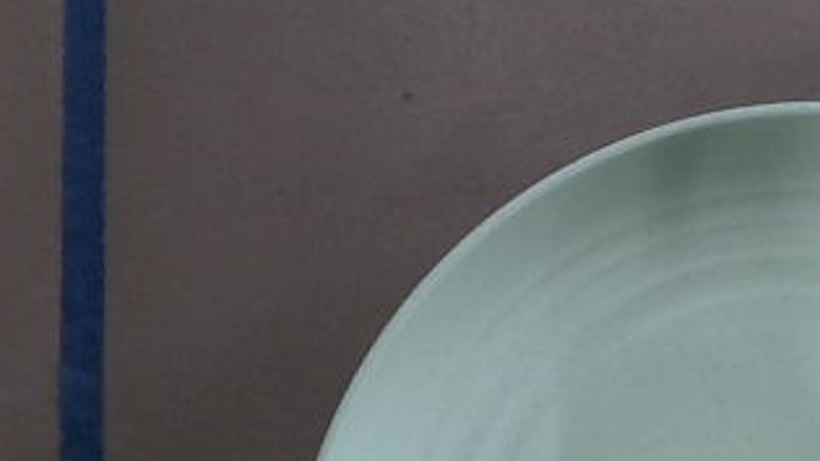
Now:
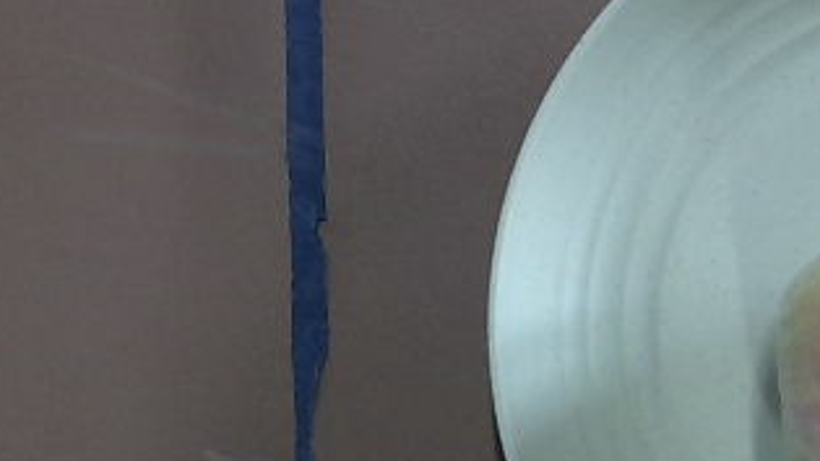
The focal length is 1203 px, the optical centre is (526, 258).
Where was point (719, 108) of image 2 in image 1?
[549, 370]
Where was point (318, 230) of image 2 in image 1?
out of view
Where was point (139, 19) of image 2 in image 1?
out of view
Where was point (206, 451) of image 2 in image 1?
out of view
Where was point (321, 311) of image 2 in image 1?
out of view
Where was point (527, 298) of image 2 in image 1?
out of view
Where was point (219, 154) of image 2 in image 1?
out of view
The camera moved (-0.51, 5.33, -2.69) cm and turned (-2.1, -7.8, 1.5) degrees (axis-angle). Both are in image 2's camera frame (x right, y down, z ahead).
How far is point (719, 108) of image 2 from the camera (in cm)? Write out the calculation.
Match in image 1: (549, 370)
Lens distortion: small
Without the rotation = (549, 370) rotated by (2.1, 7.8, -1.5) degrees = (716, 324)
Shift in y = 324 - 108 = 216 px
Pixels from centre = 324 - 258 = 66 px
Depth = (focal length * move down - pixels from centre * move ahead) / shift = (1203 * 5.33 - 66 * (-2.69)) / 216 = (6411.99 - (-177.54)) / 216 = 6589.53 / 216 = 30.5 cm
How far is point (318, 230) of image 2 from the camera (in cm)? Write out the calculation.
Match in image 1: out of view, so can't triangulate
Depth ~ 32.1 cm
